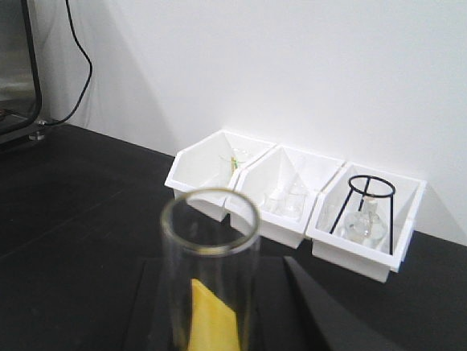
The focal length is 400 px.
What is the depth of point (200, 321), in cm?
9.3
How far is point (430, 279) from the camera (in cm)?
70.2
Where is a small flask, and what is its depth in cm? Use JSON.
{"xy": [365, 227], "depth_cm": 76.3}
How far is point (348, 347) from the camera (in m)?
0.072
